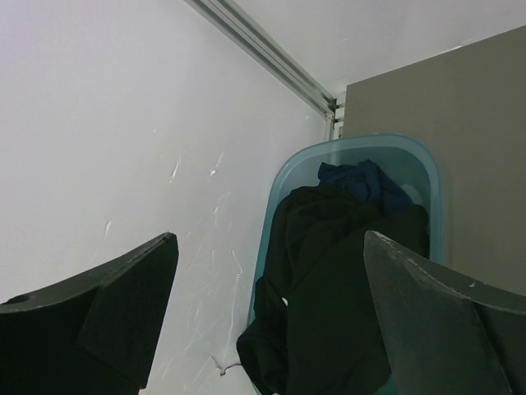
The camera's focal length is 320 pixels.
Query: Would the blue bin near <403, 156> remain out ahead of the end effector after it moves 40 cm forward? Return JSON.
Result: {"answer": false}
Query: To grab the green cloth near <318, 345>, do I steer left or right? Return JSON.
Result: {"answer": "right"}
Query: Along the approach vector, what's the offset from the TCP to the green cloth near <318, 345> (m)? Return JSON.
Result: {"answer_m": 0.023}
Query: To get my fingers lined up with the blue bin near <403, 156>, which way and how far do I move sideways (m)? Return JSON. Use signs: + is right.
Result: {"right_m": 0.168}
